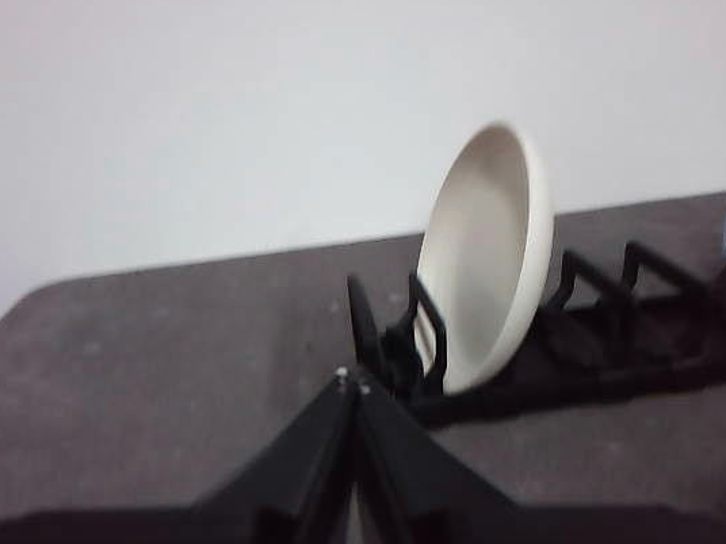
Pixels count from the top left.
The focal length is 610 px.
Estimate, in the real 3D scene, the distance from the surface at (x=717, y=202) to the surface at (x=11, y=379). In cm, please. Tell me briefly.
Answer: Around 85 cm.
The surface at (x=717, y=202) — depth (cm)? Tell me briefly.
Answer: 82 cm or so.
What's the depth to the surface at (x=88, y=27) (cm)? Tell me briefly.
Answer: Around 69 cm.
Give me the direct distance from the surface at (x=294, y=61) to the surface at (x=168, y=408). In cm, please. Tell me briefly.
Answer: Estimated: 44 cm.
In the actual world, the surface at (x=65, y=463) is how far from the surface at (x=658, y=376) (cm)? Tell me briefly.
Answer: 42 cm
